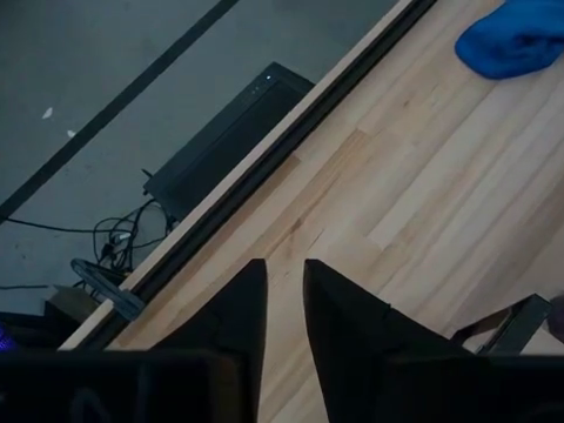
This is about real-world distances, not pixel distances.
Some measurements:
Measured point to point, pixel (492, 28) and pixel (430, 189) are 0.21 metres apart.
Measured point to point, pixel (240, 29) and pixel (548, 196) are 1.47 metres apart.
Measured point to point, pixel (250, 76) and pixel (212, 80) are 0.16 metres apart.
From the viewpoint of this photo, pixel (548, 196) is 0.41 metres away.
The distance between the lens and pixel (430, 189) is 0.42 metres.
